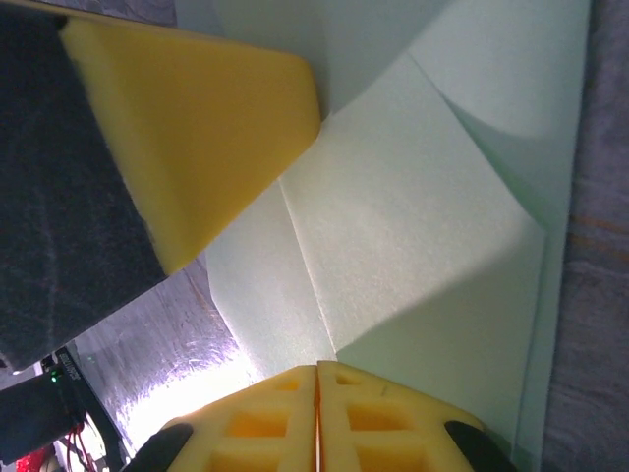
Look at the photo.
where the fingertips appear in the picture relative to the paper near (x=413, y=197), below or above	below
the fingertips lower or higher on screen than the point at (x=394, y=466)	higher
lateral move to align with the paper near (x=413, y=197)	0.6 in to the right
